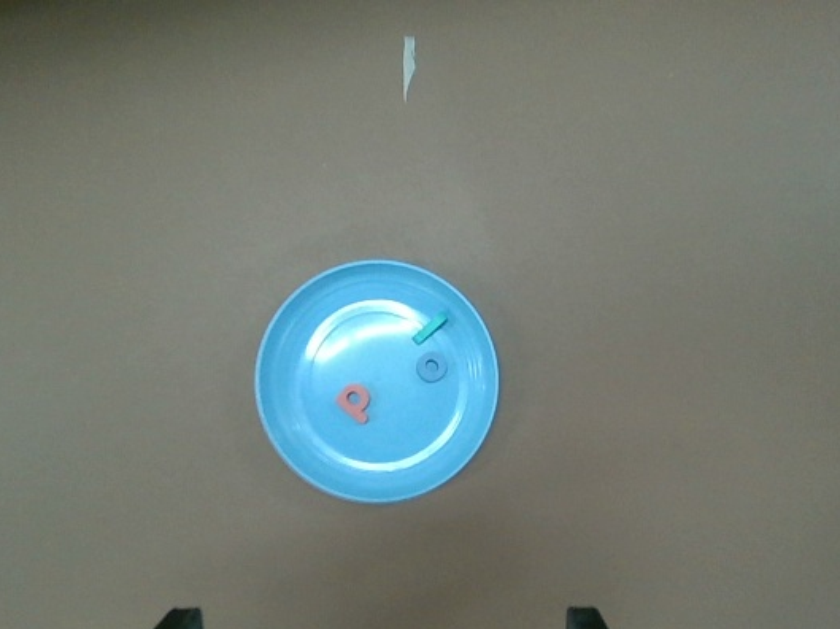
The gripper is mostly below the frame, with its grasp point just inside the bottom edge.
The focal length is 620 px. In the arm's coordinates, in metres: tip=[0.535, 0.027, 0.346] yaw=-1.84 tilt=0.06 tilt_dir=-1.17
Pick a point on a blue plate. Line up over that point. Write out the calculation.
Blue plate: at (377, 369)
Going straight down, the gripper lands at: (394, 441)
Gap right in the image ~ -0.014 m
Gap up in the image ~ 0.061 m
Image right, in the arm's axes = (cos(yaw), sin(yaw)) = (cos(-1.84), sin(-1.84)) = (-0.266, -0.964)
Image up, in the arm's axes = (-sin(yaw), cos(yaw)) = (0.964, -0.266)
Move = gap right * image right + gap up * image up = -0.014 * (-0.266, -0.964) + 0.061 * (0.964, -0.266) = (0.063, -0.003) m
Goal = tip + move = (0.535, 0.027) + (0.063, -0.003) = (0.598, 0.024) m
Distance to move = sqrt(0.063**2 + (-0.003)**2) = 0.063 m
Already lined up (within 0.02 m)? 0.063 >= 0.02, so no
